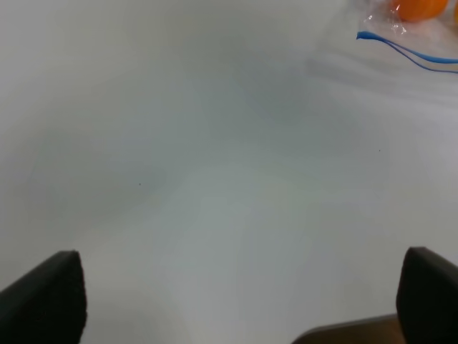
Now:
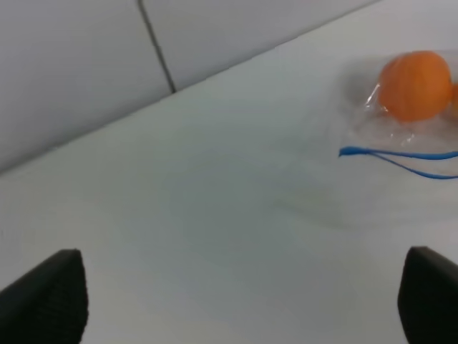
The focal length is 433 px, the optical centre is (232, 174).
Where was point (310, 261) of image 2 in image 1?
[258, 78]
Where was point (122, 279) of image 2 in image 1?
[102, 55]
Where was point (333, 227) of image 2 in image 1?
[284, 63]
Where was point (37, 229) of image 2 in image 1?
[42, 10]
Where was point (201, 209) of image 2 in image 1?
[182, 29]
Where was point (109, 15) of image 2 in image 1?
out of view
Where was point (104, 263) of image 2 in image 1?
[90, 42]
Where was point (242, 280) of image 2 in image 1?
[199, 78]
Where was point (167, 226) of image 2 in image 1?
[150, 32]
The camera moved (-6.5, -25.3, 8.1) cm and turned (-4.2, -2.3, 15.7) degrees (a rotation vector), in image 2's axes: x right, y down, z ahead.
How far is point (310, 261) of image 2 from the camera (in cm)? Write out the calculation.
In image 1: (258, 78)
Lens distortion: small
Corrected for the turn = (258, 78) rotated by (4.2, 2.3, -15.7) degrees = (244, 38)
Disparity in y = 38 - 261 = -223 px
Pixels from centre = 38 - 174 = -136 px
Depth = (focal length * move down - pixels from centre * move ahead) / disparity = (433 * (-25.3) - (-136) * 8.1) / (-223) = (-10954.9 - (-1101.6)) / (-223) = -9853.3 / (-223) = 44.2 cm
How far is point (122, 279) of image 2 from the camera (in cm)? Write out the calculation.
In image 1: (102, 55)
Lens distortion: small
Corrected for the turn = (102, 55) rotated by (4.2, 2.3, -15.7) degrees = (86, 60)
Disparity in y = 60 - 279 = -219 px
Pixels from centre = 60 - 174 = -114 px
Depth = (focal length * move down - pixels from centre * move ahead) / disparity = (433 * (-25.3) - (-114) * 8.1) / (-219) = (-10954.9 - (-923.4)) / (-219) = -10031.5 / (-219) = 45.8 cm
